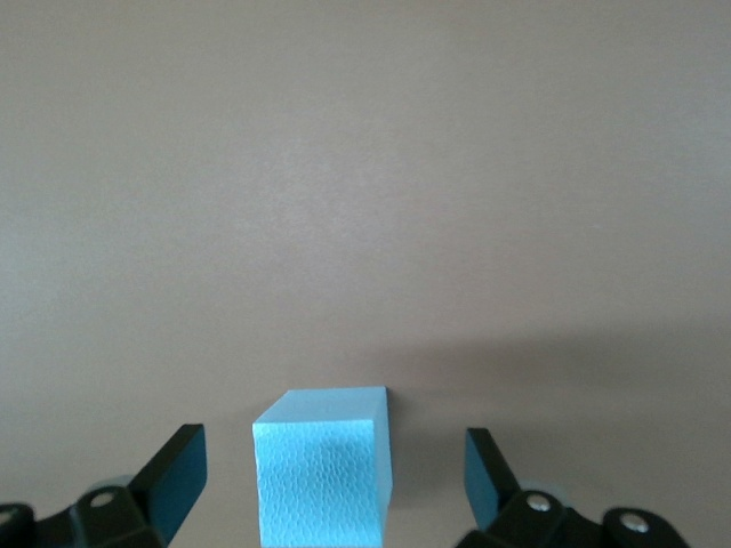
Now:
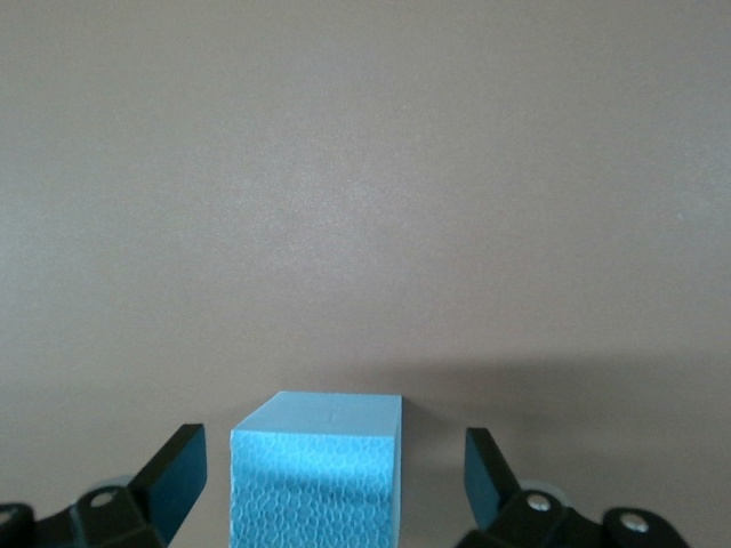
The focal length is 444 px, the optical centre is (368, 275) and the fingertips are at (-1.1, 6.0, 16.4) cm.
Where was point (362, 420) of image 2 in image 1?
[350, 409]
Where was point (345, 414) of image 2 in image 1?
[339, 405]
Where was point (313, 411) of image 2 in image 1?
[315, 404]
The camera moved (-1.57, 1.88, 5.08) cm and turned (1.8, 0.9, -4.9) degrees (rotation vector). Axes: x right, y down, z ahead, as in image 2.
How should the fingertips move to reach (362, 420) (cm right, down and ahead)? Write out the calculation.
Same point in image 1: (350, 409)
Lens distortion: small
Without the rotation = (350, 409) rotated by (-1.8, -0.9, 4.9) degrees = (331, 422)
Shift in x = 331 - 362 = -31 px
Pixels from centre = 331 - 368 = -37 px
Depth = (focal length · move right - pixels from centre · move ahead) / shift = (444 · (-1.57) - (-37) · 5.08) / (-31) = (-697.08 - (-187.96)) / (-31) = -509.12 / (-31) = 16.4 cm
Right of the camera = (x - centre x) · depth / focal length = (362 - 368) · 16.4 / 444 = -0.2 cm
Down from the camera = (y - centre y) · depth / focal length = (420 - 275) · 16.4 / 444 = 5.4 cm
From the fingertips = (right, down, depth) - fingertips = (-0.2, 5.4, 16.4) - (-1.1, 6.0, 16.4) = (0.9, -0.6, 0.0) cm
Between the fingers? yes
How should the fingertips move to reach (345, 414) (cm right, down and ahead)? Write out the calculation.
Same point in image 1: (339, 405)
Lens distortion: small
Without the rotation = (339, 405) rotated by (-1.8, -0.9, 4.9) degrees = (320, 417)
Shift in x = 320 - 345 = -25 px
Pixels from centre = 320 - 368 = -48 px
Depth = (focal length · move right - pixels from centre · move ahead) / shift = (444 · (-1.57) - (-48) · 5.08) / (-25) = (-697.08 - (-243.84)) / (-25) = -453.24 / (-25) = 18.1 cm
Right of the camera = (x - centre x) · depth / focal length = (345 - 368) · 18.1 / 444 = -0.9 cm
Down from the camera = (y - centre y) · depth / focal length = (414 - 275) · 18.1 / 444 = 5.7 cm
From the fingertips = (right, down, depth) - fingertips = (-0.9, 5.7, 18.1) - (-1.1, 6.0, 16.4) = (0.2, -0.3, 1.7) cm
Between the fingers? no
